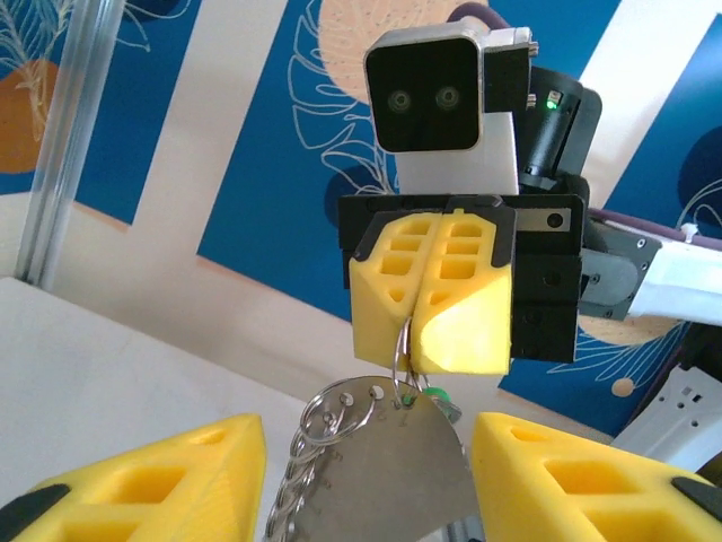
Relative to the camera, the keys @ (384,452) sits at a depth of 118 millimeters.
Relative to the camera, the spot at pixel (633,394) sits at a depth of 731 millimeters.
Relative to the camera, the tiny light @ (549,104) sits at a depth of 228 millimeters.
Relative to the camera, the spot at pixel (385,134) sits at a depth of 174 millimeters.
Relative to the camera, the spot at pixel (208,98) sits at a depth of 647 millimeters.
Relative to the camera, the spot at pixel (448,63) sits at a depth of 153 millimeters.
